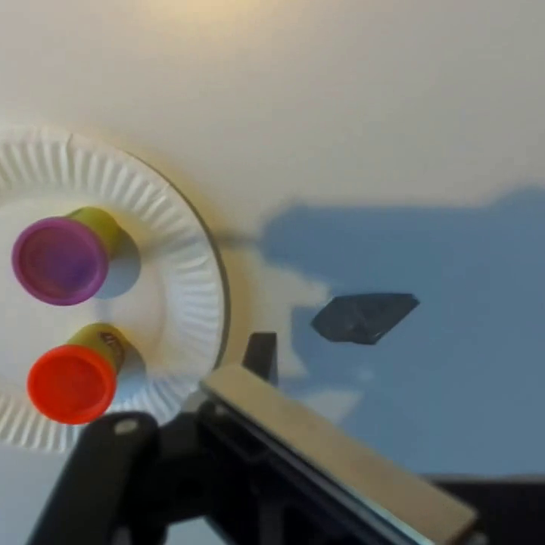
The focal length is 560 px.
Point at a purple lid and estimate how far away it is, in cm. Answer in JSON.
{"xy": [59, 256], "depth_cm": 30.6}
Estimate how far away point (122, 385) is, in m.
0.392
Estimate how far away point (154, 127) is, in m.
0.336
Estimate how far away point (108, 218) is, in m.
0.344
